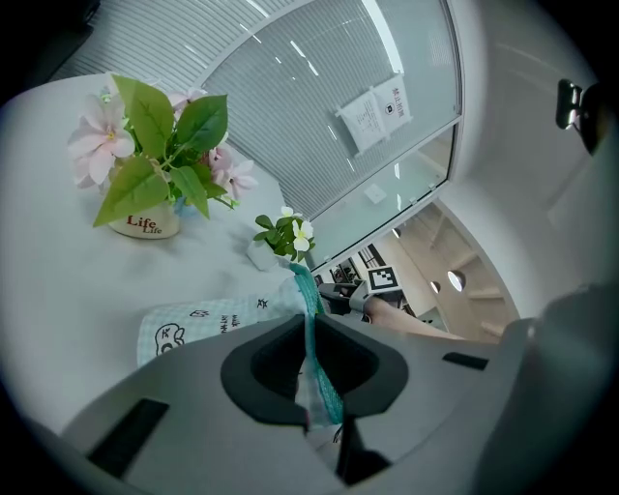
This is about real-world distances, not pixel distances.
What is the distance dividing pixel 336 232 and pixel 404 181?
1228 millimetres

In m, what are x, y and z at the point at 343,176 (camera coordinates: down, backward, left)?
(-0.492, -0.970, -0.248)

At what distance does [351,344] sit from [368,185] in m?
1.233

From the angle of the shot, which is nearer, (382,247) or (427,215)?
(427,215)

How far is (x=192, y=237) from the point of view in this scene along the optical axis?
0.217 metres

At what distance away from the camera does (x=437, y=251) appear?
3.836m

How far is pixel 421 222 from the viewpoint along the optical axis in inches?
164.27

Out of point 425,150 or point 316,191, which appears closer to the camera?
point 316,191

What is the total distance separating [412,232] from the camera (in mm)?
4395

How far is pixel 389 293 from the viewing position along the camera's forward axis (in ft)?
0.814

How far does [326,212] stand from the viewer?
118.0cm

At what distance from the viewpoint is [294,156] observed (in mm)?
743

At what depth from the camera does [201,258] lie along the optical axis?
0.698ft

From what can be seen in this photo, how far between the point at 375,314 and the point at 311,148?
0.847 metres

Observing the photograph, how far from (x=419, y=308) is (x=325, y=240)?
4248 millimetres

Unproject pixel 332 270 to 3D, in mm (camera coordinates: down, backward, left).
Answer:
(454, -2584, -417)

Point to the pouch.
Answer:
(209, 318)
